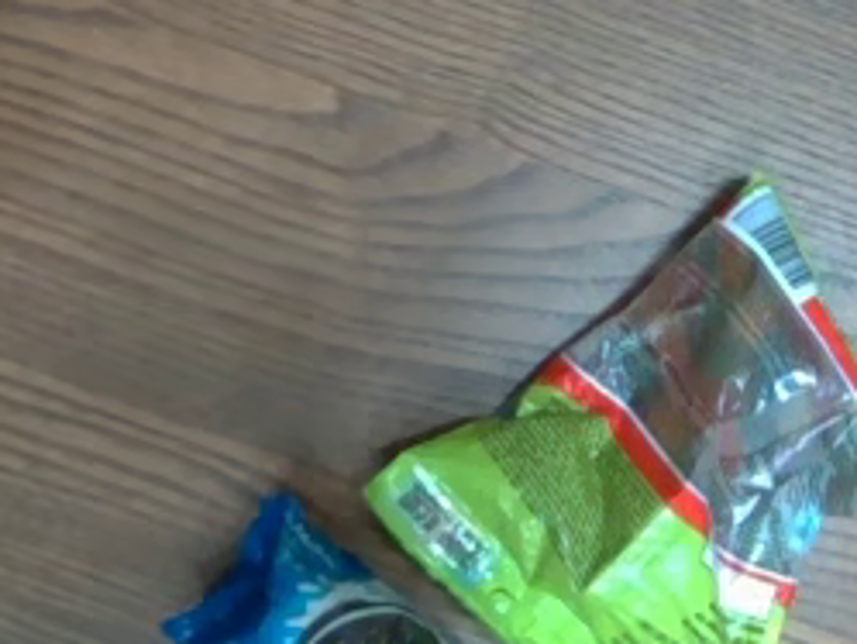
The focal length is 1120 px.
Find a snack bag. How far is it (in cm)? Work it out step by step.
Location: (614, 514)
Opposite edges: (570, 344), (784, 618)
Span in pixels = √((784 - 570)² + (618 - 344)²) = 348 px
True span ≈ 11.3 cm
Distance from the camera = focal length · true span / span in pixels = 1120 · 11.3 / 348 = 36.4 cm
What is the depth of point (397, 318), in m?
0.377
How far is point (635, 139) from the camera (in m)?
0.382
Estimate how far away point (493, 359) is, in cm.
37.9
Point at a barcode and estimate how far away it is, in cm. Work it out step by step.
Location: (758, 222)
Opposite edges: (743, 200), (814, 280)
Span in pixels = √((814 - 743)² + (280 - 200)²) = 107 px
True span ≈ 3.4 cm
Distance from the camera = focal length · true span / span in pixels = 1120 · 3.4 / 107 = 35.6 cm
